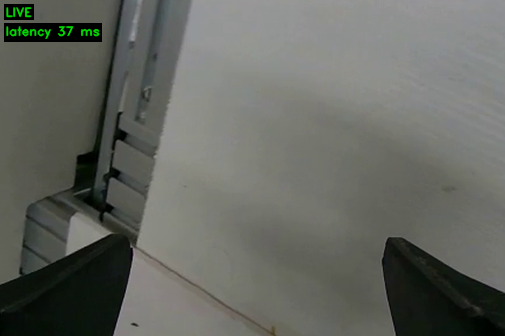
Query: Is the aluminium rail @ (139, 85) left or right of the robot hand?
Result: Left
